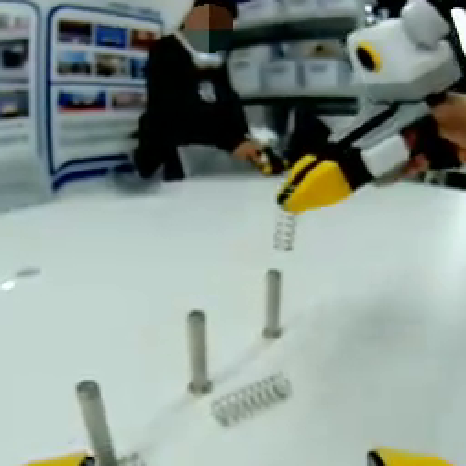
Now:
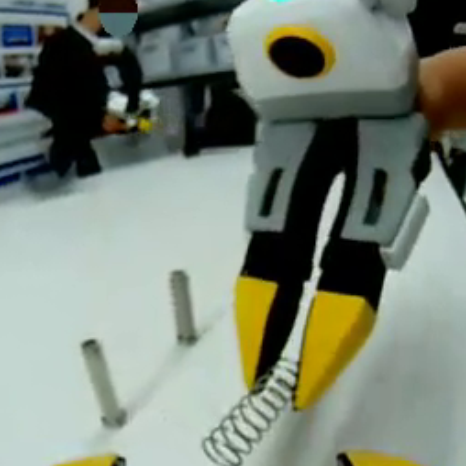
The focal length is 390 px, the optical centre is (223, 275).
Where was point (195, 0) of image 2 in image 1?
[286, 23]
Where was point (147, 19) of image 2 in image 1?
[239, 36]
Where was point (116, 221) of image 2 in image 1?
[201, 224]
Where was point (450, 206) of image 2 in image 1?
out of view
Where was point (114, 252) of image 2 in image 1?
[201, 251]
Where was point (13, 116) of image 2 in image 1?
[101, 113]
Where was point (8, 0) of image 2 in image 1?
[103, 1]
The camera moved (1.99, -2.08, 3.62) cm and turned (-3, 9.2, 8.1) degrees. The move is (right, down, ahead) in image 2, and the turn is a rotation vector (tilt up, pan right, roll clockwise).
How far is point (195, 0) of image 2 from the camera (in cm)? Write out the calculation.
Match in image 1: (286, 23)
Lens distortion: too large to triangulate
Depth by eye ≈ 217.9 cm
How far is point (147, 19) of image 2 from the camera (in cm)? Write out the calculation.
Match in image 1: (239, 36)
Lens distortion: too large to triangulate
Depth by eye ≈ 249.2 cm
